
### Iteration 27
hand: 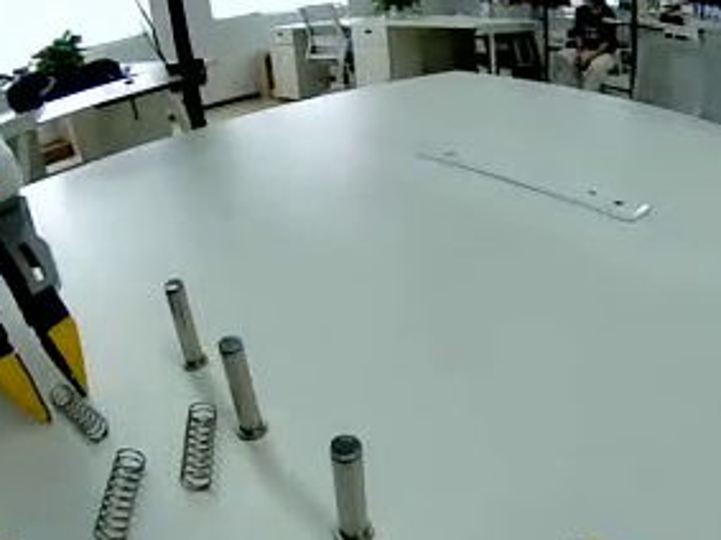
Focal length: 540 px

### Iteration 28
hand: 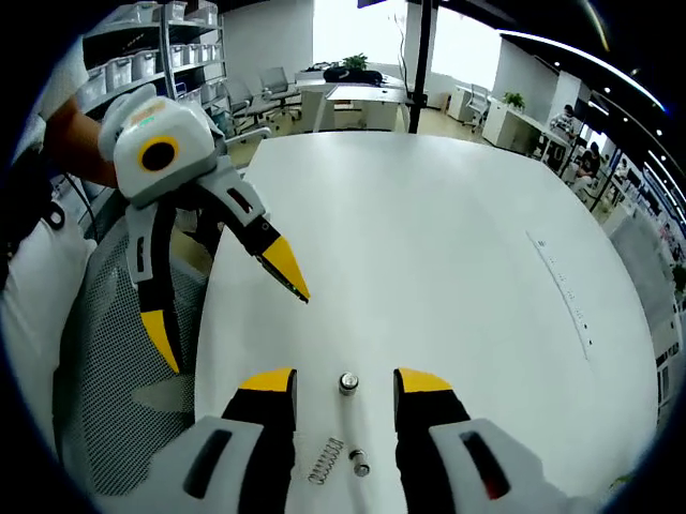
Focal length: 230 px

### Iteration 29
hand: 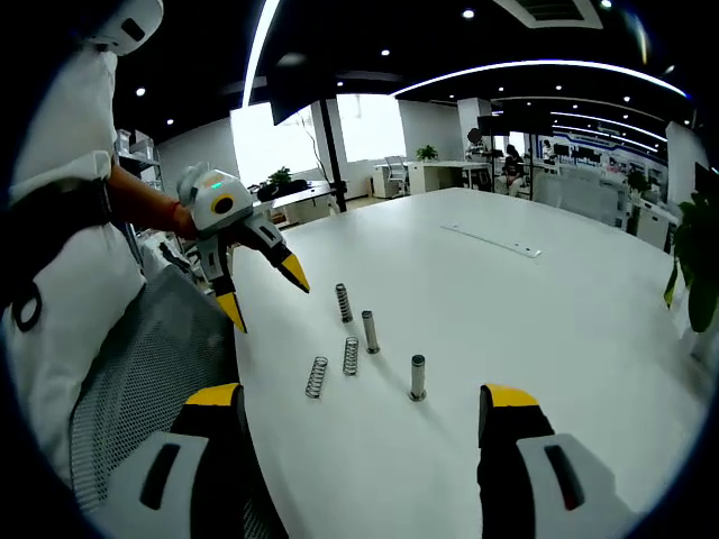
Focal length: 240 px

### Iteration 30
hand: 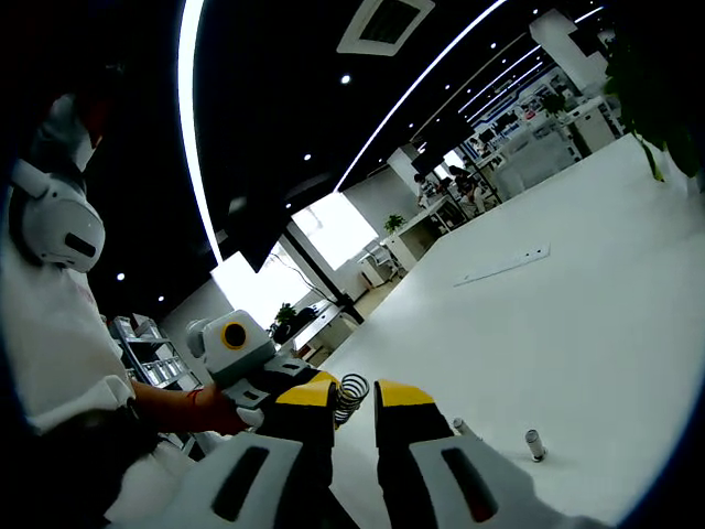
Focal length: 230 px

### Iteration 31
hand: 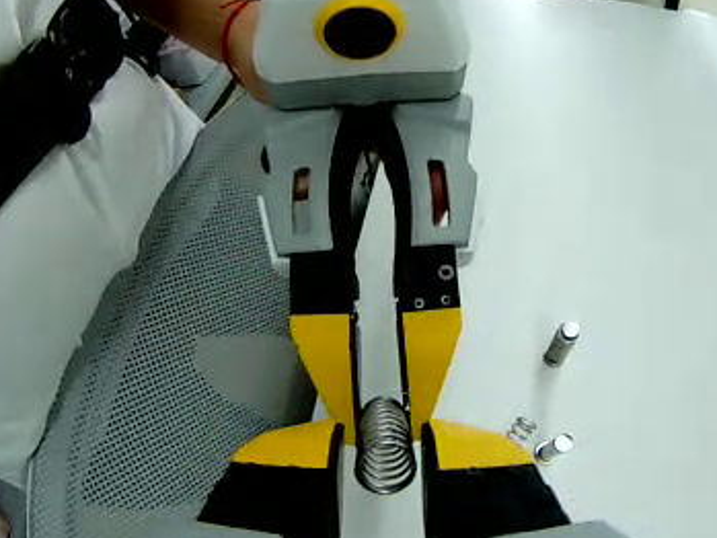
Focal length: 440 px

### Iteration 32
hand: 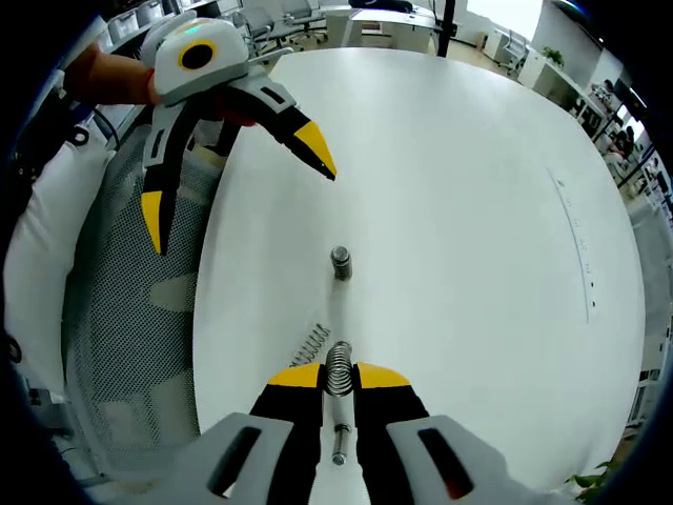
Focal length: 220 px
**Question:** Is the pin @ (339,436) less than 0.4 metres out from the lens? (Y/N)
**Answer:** Y

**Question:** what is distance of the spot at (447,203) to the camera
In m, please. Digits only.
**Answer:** 0.239

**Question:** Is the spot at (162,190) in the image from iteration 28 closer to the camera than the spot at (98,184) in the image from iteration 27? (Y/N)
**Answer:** Y

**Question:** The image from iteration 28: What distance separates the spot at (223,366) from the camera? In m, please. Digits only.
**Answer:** 0.208

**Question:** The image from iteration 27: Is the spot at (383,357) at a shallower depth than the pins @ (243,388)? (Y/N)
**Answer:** N

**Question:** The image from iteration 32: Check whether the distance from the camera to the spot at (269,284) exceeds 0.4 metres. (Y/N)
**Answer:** N

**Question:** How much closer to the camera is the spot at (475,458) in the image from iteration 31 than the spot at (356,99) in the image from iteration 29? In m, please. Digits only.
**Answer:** 4.080

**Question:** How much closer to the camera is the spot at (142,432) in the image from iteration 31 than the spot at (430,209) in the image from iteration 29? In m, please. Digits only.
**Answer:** 0.589

